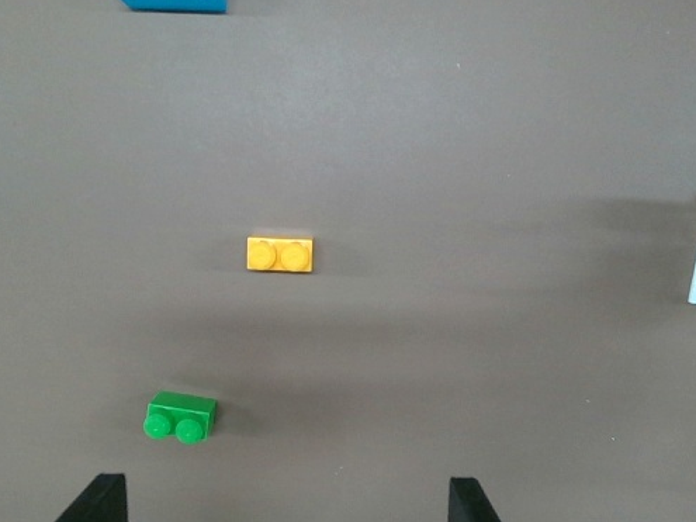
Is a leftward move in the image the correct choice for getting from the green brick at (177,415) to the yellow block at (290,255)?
No.
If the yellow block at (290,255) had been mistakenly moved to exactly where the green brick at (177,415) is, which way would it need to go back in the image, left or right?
Right.
